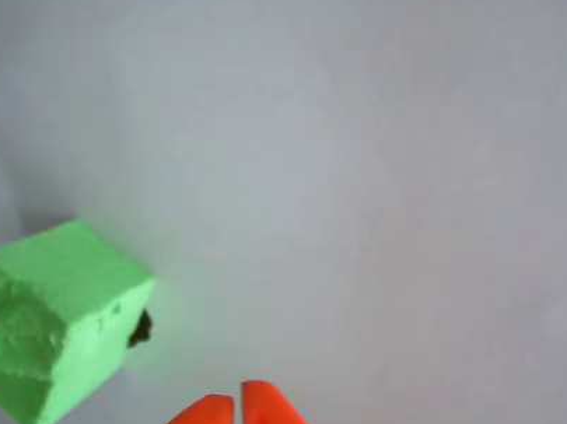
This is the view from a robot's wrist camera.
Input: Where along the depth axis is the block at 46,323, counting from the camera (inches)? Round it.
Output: 4
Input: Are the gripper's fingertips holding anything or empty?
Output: Empty
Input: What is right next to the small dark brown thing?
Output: A green block is right next to the small dark brown thing.
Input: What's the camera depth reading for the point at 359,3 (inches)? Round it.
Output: 4
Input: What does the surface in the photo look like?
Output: Plain, pale grey surface
